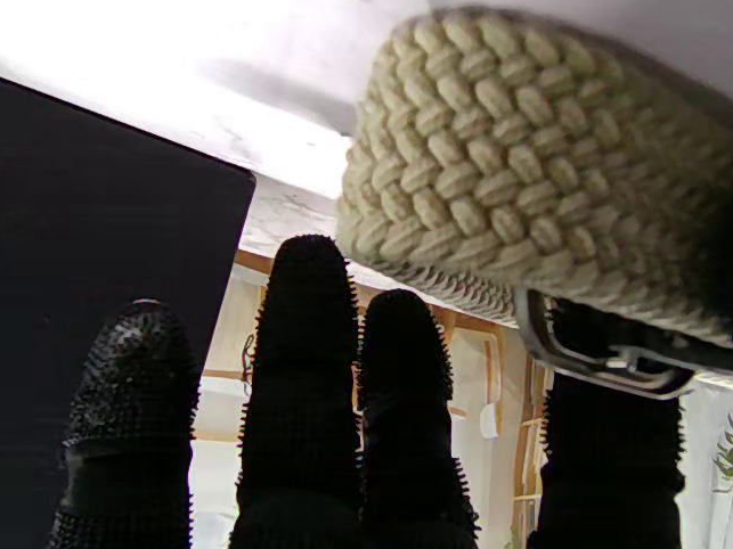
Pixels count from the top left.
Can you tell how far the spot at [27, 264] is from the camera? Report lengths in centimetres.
17.8 cm
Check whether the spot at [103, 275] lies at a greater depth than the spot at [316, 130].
yes
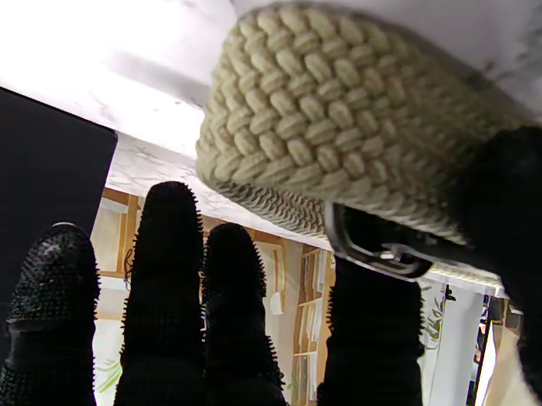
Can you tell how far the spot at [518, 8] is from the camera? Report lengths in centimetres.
6.5 cm
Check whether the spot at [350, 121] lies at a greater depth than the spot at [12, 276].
no
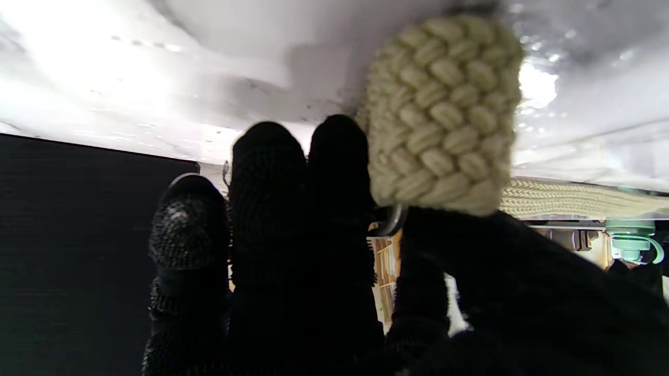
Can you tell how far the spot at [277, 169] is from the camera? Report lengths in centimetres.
6.5 cm
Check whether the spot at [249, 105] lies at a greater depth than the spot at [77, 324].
no
